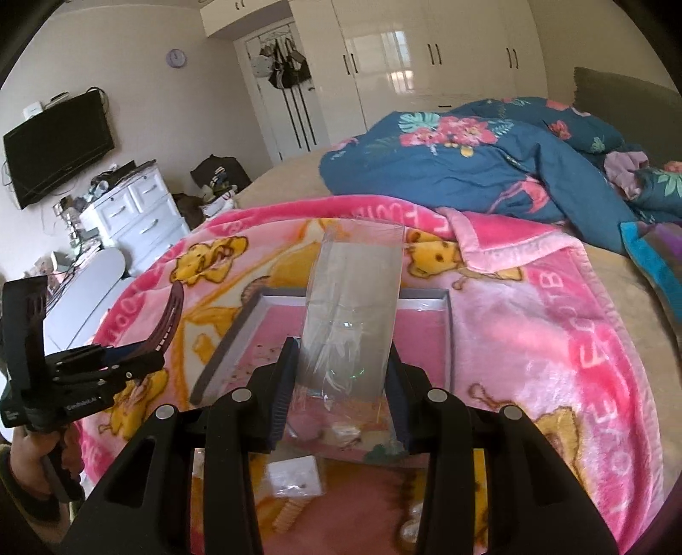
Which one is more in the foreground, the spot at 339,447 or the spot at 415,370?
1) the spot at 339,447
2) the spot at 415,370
2
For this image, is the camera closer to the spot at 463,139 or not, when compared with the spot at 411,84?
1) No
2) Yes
2
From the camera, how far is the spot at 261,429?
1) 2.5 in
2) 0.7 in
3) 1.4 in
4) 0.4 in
1
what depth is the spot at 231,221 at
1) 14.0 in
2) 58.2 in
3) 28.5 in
3
